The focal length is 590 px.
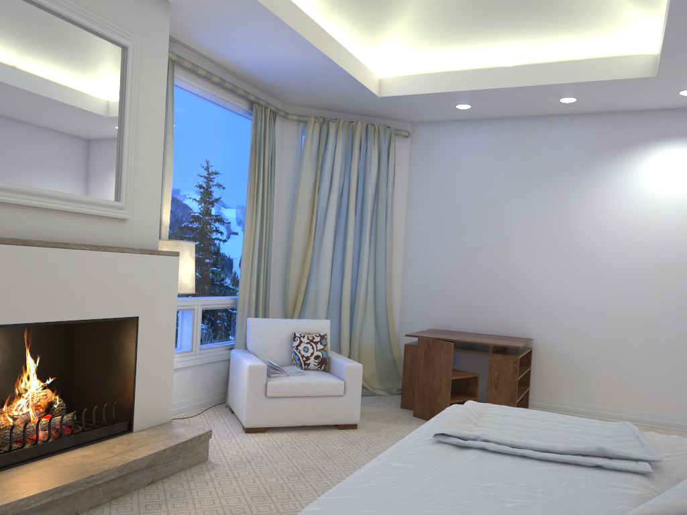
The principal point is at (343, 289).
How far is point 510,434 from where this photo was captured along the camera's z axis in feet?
6.72

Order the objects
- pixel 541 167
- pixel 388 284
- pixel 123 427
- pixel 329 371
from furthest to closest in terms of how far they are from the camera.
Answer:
pixel 388 284, pixel 541 167, pixel 329 371, pixel 123 427

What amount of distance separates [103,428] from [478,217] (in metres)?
3.60

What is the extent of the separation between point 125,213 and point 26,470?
1.30 m

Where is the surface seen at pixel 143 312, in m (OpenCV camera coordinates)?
(-1.05, 0.12, 3.13)

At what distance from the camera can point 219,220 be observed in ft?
15.0

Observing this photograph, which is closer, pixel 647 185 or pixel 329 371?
pixel 329 371

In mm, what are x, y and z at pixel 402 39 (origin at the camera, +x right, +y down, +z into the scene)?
(456, -1915, 4558)

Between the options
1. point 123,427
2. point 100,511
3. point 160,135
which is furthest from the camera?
point 160,135

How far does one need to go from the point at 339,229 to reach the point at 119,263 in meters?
2.62

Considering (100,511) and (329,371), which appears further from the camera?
(329,371)

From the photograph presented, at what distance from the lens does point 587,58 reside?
4.26m

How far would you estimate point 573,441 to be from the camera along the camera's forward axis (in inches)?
78.8

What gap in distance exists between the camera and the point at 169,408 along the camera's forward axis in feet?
11.0

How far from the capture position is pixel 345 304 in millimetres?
5275

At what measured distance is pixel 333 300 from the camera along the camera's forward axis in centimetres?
531

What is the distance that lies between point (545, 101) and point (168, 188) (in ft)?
9.67

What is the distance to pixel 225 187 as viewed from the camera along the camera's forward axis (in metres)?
4.61

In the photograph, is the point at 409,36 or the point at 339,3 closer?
the point at 339,3

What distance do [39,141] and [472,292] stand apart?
3.74 metres

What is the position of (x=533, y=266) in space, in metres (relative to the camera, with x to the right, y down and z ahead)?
(1.63, -0.20, 5.10)

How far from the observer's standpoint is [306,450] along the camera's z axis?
11.6 feet

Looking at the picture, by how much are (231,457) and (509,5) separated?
347 centimetres
